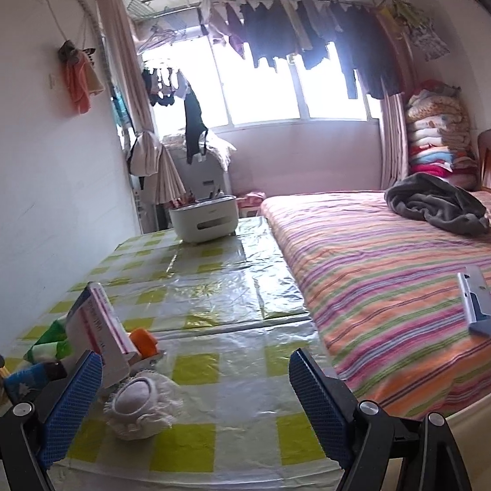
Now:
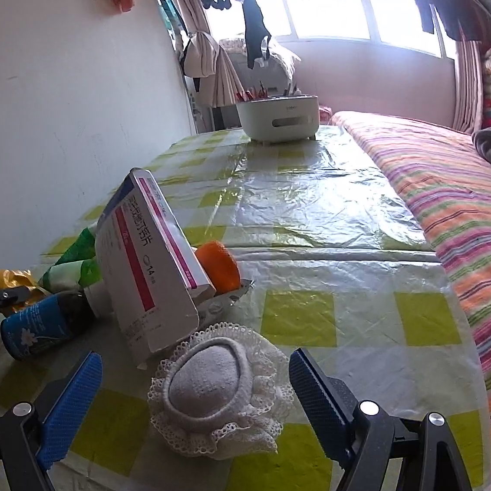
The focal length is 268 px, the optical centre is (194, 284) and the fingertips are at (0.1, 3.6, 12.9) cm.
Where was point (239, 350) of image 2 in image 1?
[150, 382]
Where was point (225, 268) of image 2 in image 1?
[148, 343]
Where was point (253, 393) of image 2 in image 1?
[158, 401]
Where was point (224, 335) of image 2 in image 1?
[143, 376]
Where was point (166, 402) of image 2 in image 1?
[113, 411]
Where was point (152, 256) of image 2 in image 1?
[103, 337]
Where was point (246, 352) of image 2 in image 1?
[154, 383]
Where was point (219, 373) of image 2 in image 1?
[139, 391]
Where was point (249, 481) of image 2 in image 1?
[165, 455]
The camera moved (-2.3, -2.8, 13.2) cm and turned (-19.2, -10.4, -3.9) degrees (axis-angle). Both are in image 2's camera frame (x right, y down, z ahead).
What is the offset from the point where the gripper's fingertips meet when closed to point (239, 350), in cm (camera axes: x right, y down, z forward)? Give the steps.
Same point in image 1: (150, 382)
Lens distortion: too large to triangulate
Depth by eye: about 13.4 cm
Right of the camera = (x - centre x) * depth / focal length = (239 - 194) * 13.4 / 268 = 2.2 cm
Down from the camera = (y - centre y) * depth / focal length = (350 - 284) * 13.4 / 268 = 3.3 cm
From the fingertips = (right, down, depth) - fingertips = (2.2, 3.3, 13.4) - (0.1, 3.6, 12.9) = (2.1, -0.3, 0.5) cm
Between the fingers? maybe
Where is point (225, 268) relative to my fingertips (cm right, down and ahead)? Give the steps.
Same point in image 1: (148, 343)
Lens distortion: too large to triangulate
Depth by eye: about 19.8 cm
Right of the camera = (x - centre x) * depth / focal length = (225 - 194) * 19.8 / 268 = 2.3 cm
Down from the camera = (y - centre y) * depth / focal length = (268 - 284) * 19.8 / 268 = -1.2 cm
From the fingertips = (right, down, depth) - fingertips = (2.3, -1.2, 19.8) - (0.1, 3.6, 12.9) = (2.2, -4.8, 6.9) cm
Between the fingers? no
